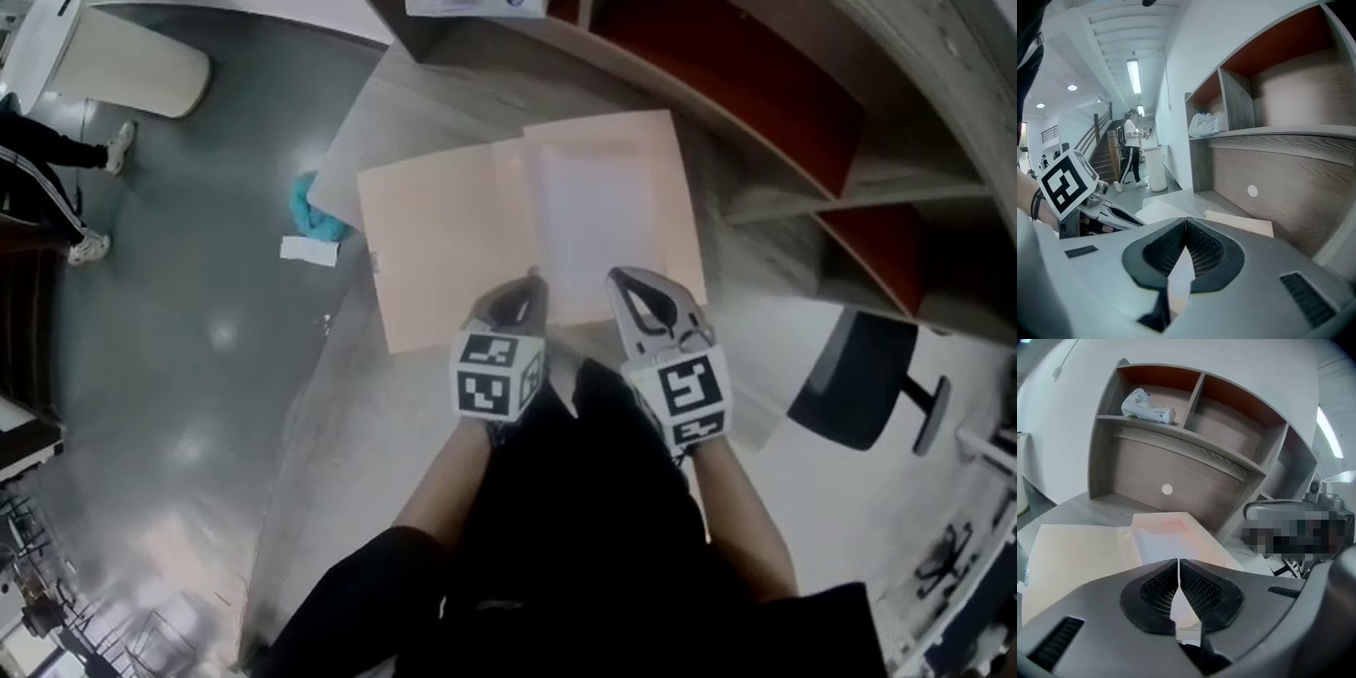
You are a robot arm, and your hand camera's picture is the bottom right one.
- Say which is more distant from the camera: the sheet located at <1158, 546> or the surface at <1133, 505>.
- the surface at <1133, 505>
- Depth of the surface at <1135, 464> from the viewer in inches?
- 15.4 inches
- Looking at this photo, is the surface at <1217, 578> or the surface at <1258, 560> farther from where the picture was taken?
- the surface at <1258, 560>
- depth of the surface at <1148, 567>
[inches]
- 3.1 inches
